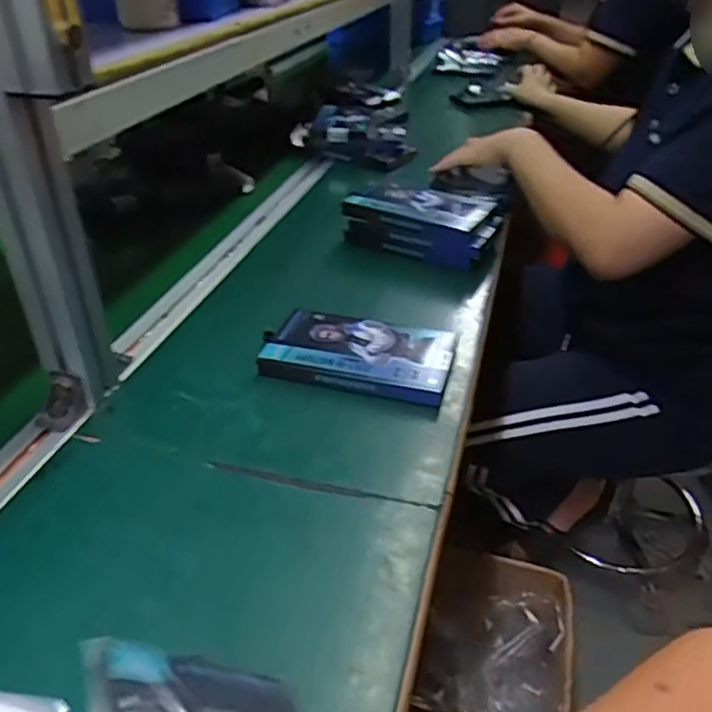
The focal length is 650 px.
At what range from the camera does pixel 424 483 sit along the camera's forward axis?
473 millimetres

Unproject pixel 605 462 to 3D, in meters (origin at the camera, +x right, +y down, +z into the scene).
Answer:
(0.373, 0.158, 0.971)

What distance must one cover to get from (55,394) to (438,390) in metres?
0.32

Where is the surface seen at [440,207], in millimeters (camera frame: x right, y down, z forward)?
(100, -176, 771)

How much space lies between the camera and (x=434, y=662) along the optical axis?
2.779ft

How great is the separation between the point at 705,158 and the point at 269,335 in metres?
0.48

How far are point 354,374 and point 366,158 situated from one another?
60.5 cm

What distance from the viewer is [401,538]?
17.02 inches

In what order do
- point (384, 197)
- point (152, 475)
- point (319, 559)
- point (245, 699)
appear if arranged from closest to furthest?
point (245, 699)
point (319, 559)
point (152, 475)
point (384, 197)

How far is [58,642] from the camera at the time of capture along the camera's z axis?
371mm

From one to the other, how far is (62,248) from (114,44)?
0.38 m

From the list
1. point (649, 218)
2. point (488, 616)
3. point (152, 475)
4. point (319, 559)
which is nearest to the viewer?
point (319, 559)

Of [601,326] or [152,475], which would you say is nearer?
[152,475]

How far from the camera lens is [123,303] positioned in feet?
3.10

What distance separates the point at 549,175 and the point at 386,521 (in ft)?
1.86

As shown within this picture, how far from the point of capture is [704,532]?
121.7 cm

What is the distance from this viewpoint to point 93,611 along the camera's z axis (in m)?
0.39

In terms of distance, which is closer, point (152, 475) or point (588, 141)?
point (152, 475)

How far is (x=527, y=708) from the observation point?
31.78 inches

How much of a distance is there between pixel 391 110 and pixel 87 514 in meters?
1.05

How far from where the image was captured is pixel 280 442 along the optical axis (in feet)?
1.68

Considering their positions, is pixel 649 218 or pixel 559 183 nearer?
pixel 649 218

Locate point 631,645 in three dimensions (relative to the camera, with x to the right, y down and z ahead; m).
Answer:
(0.486, 0.512, 1.148)
